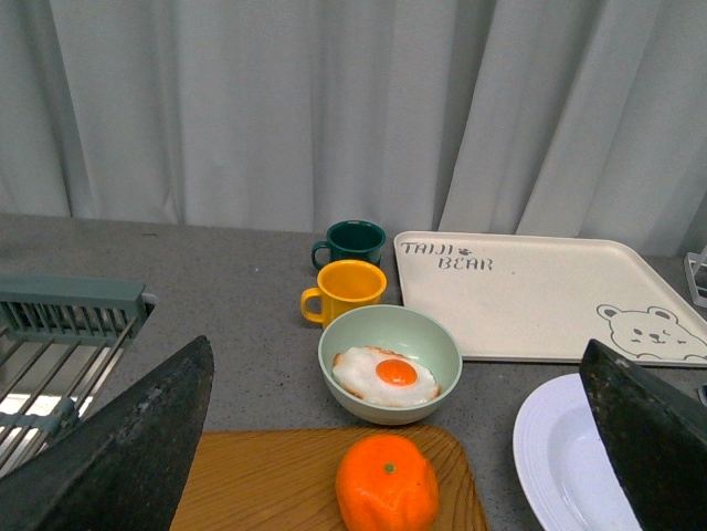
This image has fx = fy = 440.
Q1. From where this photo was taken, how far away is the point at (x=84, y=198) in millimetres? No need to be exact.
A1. roughly 716 mm

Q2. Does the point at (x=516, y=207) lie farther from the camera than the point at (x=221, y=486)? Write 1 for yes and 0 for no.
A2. 1

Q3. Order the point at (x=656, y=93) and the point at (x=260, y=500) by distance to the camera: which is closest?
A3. the point at (x=260, y=500)

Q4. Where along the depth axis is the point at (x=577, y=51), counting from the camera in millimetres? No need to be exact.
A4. roughly 559 mm

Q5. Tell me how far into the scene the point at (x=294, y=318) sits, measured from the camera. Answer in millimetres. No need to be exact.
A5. roughly 537 mm

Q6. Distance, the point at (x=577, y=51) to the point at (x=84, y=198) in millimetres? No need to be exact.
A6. roughly 761 mm

